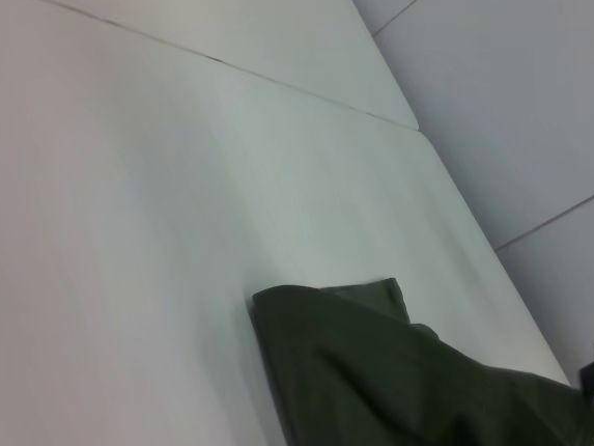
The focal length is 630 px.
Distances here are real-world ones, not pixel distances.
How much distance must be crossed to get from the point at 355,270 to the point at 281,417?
7.63 inches

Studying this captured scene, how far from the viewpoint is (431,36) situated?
3.105 feet

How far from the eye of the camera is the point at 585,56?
837 millimetres

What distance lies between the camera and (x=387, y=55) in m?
0.984

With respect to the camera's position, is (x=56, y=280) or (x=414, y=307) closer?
(x=56, y=280)

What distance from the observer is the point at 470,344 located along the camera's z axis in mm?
633

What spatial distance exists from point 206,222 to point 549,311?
2.019 feet

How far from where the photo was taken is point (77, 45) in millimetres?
406

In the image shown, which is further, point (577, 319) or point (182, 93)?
point (577, 319)

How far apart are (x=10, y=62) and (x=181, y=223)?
0.130 meters

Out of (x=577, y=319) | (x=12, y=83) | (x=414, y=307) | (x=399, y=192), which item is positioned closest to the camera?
(x=12, y=83)

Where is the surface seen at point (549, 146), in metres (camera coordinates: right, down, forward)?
(0.338, -0.102, 0.860)

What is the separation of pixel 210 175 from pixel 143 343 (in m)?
0.159

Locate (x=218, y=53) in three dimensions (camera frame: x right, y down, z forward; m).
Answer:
(-0.068, -0.147, 0.551)

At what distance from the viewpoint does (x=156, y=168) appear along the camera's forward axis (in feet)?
1.307

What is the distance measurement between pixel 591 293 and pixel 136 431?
714mm

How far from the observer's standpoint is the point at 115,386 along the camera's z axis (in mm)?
288

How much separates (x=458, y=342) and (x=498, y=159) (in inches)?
14.56

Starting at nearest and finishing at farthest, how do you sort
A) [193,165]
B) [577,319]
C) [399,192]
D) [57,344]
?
[57,344], [193,165], [399,192], [577,319]

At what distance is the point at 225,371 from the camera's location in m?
0.347

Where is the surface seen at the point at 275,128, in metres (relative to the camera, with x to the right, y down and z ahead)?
(-0.019, -0.084, 0.561)

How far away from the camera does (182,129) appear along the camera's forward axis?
0.447 m

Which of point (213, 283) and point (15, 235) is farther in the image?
point (213, 283)
